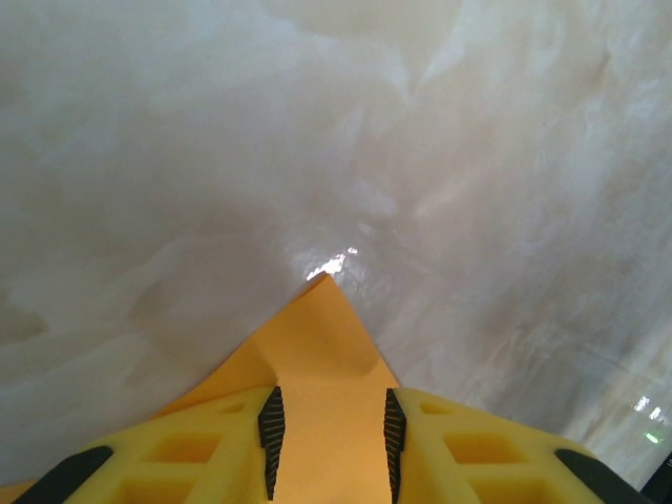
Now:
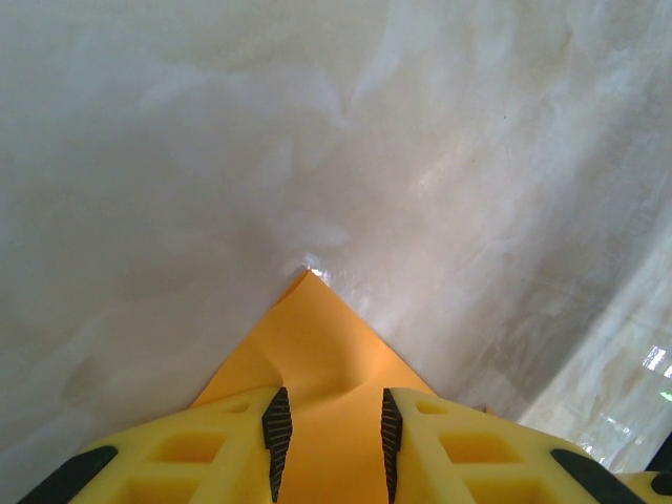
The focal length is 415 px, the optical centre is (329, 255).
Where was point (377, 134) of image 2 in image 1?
[435, 118]
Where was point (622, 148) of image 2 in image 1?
[641, 174]
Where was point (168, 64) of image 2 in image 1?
[275, 17]
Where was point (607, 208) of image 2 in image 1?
[622, 230]
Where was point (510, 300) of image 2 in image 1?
[527, 303]
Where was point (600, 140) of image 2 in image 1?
[623, 162]
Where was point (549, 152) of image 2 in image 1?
[578, 165]
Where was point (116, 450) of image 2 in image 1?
on the gripper
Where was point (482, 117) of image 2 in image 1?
[525, 119]
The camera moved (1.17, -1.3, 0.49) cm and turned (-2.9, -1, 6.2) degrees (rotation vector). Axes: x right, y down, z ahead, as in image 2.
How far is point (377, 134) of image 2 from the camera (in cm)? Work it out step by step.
In image 1: (435, 118)
Lens distortion: small
Corrected for the turn = (435, 118) rotated by (2.9, 1, -6.2) degrees = (428, 82)
Disparity in y = 82 - 134 = -52 px
Pixels from centre = 82 - 255 = -173 px
Depth = (focal length * move down - pixels from centre * move ahead) / disparity = (415 * (-1.3) - (-173) * 0.49) / (-52) = (-539.5 - (-84.77)) / (-52) = -454.73 / (-52) = 8.7 cm
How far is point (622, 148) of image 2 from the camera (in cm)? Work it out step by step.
In image 1: (641, 174)
Lens distortion: small
Corrected for the turn = (641, 174) rotated by (2.9, 1, -6.2) degrees = (645, 116)
Disparity in y = 116 - 148 = -32 px
Pixels from centre = 116 - 255 = -139 px
Depth = (focal length * move down - pixels from centre * move ahead) / disparity = (415 * (-1.3) - (-139) * 0.49) / (-32) = (-539.5 - (-68.11)) / (-32) = -471.39 / (-32) = 14.7 cm
